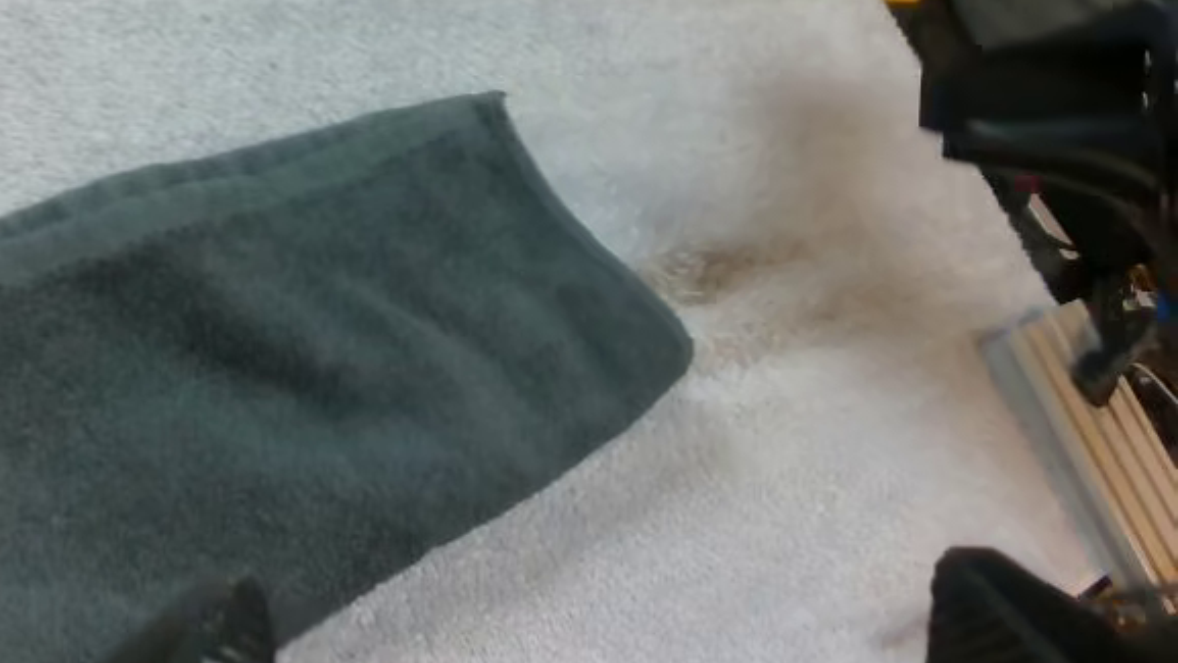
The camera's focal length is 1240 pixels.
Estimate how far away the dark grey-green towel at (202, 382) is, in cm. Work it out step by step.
True span: about 15.1 cm
Opposite edges: (116, 178), (306, 625)
Apparent span = sqrt((306 - 116)^2 + (625 - 178)^2) = 486 px
Depth = focal length * true span / apparent span = 1240 * 15.1 / 486 = 38.5 cm
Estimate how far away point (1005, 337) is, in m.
0.63
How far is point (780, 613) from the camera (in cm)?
47.4
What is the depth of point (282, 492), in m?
0.38
